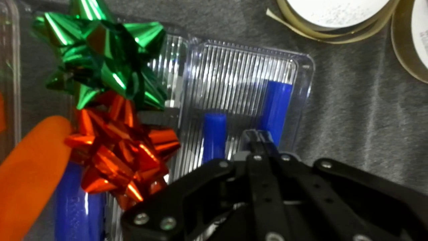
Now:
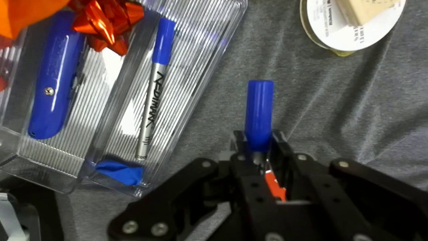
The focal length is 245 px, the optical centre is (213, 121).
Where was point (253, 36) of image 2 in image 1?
[336, 99]
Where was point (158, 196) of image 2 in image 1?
on the gripper
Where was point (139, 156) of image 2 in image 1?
out of view
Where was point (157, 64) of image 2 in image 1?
hidden
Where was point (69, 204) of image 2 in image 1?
out of view
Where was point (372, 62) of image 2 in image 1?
out of view
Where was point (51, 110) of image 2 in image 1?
out of view
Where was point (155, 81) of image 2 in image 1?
hidden
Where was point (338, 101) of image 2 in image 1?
out of view
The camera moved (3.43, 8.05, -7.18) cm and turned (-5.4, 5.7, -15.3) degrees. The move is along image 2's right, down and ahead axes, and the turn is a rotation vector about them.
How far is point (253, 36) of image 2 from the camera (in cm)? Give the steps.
In image 1: (336, 99)
Lens distortion: small
Without the rotation = (336, 99) rotated by (5.4, -5.7, 15.3) degrees = (312, 106)
Parallax in y = 106 − 36 = 70 px
Pixels from centre = 106 − 121 = -15 px
Depth = (focal length × move down − pixels from centre × move ahead) / parallax = (245 × 8.05 − (-15) × (-7.18)) / 70 = (1972.25 − 107.7) / 70 = 1864.55 / 70 = 26.6 cm
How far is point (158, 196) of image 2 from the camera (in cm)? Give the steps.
In image 1: it moves with the camera, so can't triangulate
Estimated depth ≈ 9.6 cm
